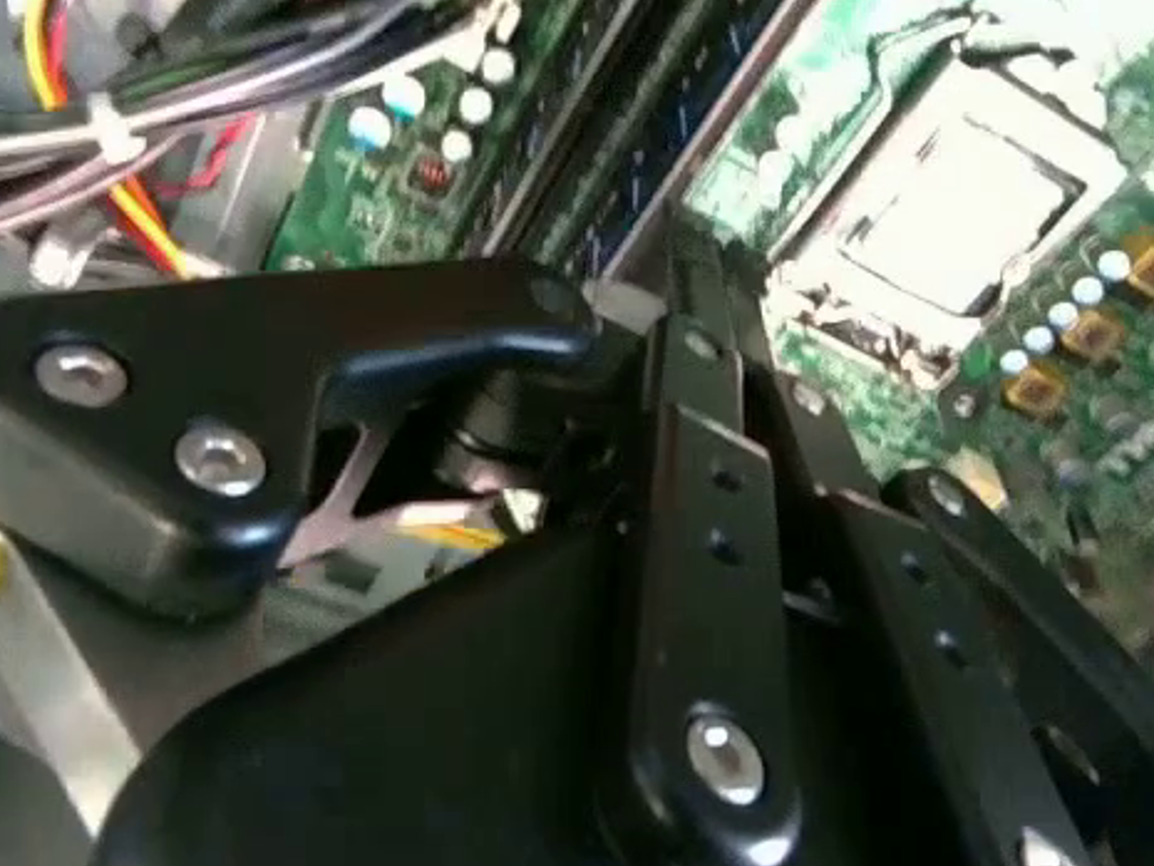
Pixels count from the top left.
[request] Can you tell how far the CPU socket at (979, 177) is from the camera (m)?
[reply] 0.191 metres
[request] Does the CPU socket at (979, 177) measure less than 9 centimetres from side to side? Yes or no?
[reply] yes
